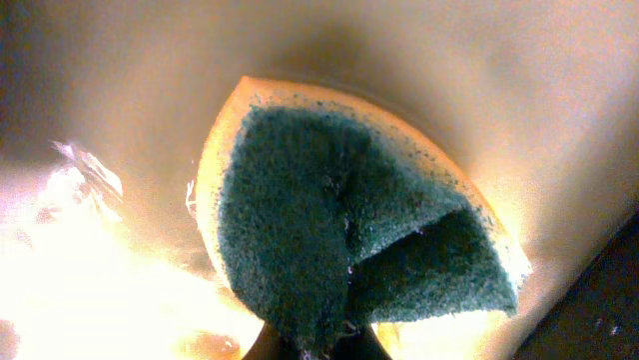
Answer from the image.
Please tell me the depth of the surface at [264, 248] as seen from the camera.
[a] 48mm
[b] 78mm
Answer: [b]
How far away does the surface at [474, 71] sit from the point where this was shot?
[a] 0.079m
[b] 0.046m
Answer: [a]
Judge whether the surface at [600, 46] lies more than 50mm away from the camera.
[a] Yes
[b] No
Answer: [a]
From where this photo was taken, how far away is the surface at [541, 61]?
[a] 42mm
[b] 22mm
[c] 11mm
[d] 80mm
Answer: [d]
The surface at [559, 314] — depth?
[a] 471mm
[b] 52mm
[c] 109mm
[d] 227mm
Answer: [c]
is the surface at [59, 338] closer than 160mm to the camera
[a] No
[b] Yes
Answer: [b]
